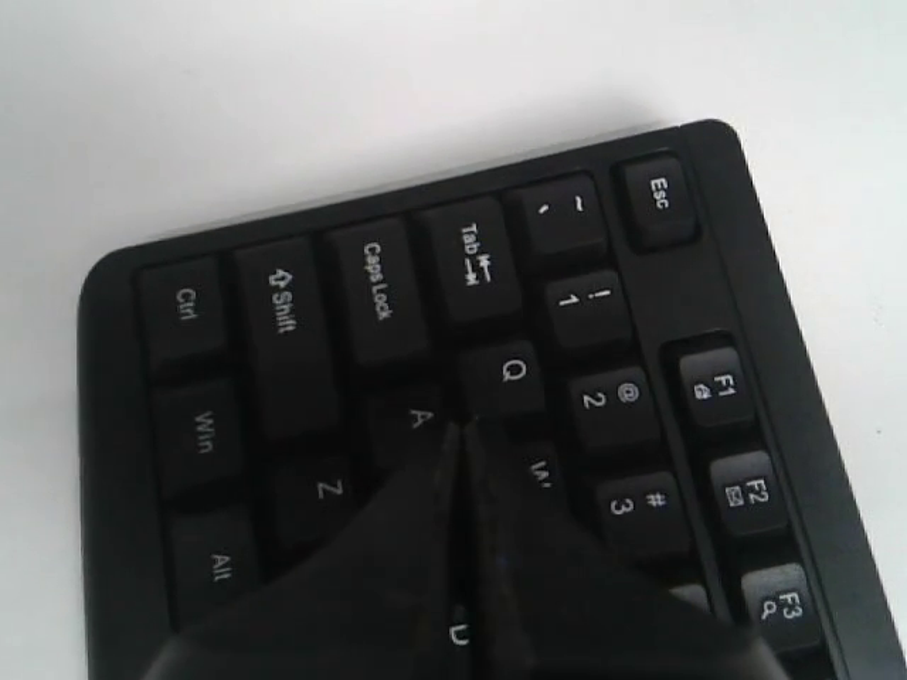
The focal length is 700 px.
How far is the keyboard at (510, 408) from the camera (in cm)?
13.3
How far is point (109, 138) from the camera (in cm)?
16.3
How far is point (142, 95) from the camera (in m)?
0.17
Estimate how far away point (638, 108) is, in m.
0.16
